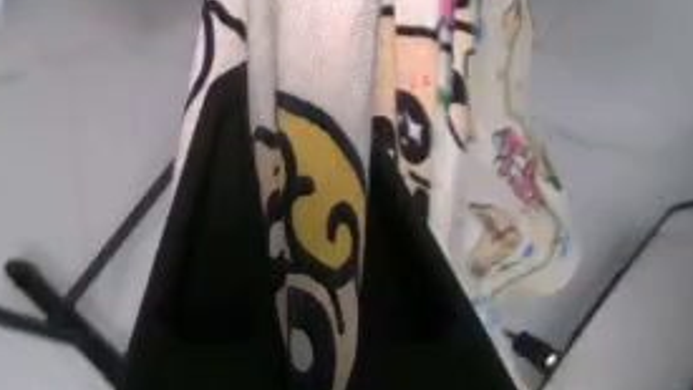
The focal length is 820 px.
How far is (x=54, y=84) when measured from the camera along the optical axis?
138.4 centimetres

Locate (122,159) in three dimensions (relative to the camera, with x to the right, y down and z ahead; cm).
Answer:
(-36.8, -5.5, 130.5)

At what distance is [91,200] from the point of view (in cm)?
129.5

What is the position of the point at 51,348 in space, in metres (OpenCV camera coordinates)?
(-0.455, 0.241, 1.231)

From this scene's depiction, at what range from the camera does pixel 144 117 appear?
1.323 metres

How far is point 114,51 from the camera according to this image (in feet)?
4.516

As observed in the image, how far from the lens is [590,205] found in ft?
3.695

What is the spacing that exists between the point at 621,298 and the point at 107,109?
33.71 inches

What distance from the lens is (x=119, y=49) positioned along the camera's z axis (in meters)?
1.376

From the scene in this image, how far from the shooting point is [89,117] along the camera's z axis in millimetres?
1348

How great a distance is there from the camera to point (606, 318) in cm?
86.5

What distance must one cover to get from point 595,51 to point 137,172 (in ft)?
2.317

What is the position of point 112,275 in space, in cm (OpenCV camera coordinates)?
(-36.4, 12.8, 124.3)

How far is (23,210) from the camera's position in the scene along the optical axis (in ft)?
4.322

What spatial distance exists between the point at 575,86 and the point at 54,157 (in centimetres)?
82.7
